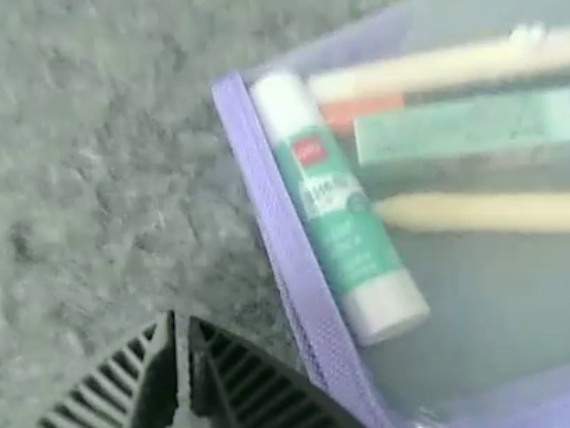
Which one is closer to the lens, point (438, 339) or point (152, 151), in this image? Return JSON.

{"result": "point (438, 339)"}

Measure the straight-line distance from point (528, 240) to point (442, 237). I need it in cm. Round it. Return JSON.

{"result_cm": 2}

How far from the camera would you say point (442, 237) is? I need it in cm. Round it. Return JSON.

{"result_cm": 19}

